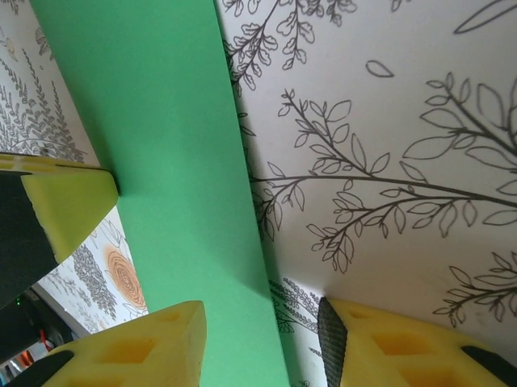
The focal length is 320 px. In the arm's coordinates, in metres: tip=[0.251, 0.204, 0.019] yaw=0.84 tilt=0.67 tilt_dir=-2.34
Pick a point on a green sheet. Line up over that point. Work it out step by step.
Green sheet: pixel (142, 64)
Going straight down, the gripper lands at: (285, 293)
Offset right in the image ≈ -0.056 m
Offset up in the image ≈ 0.068 m
Image right, in the arm's axes = (cos(yaw), sin(yaw)) = (cos(0.84), sin(0.84)) = (0.667, 0.745)
Image up, in the arm's axes = (-sin(yaw), cos(yaw)) = (-0.745, 0.667)
Move = offset right × image right + offset up × image up = -0.056 × (0.667, 0.745) + 0.068 × (-0.745, 0.667) = (-0.088, 0.004) m
New position = tip + move = (0.251, 0.204) + (-0.088, 0.004) = (0.163, 0.208) m
Distance to move = √((-0.088)² + 0.004²) = 0.088 m
Lined up to begin with (within 0.02 m)? 0.088 ≥ 0.02, so no
